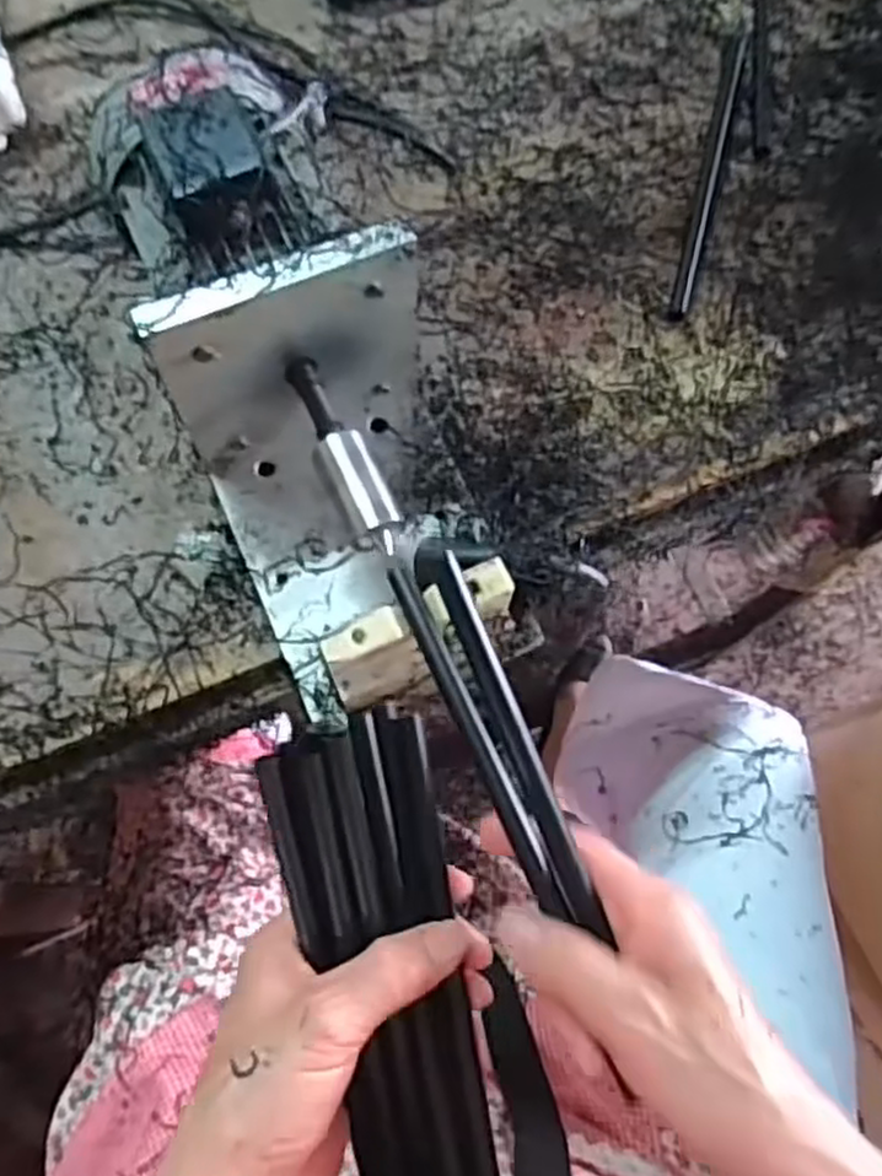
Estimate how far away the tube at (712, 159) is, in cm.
50.7
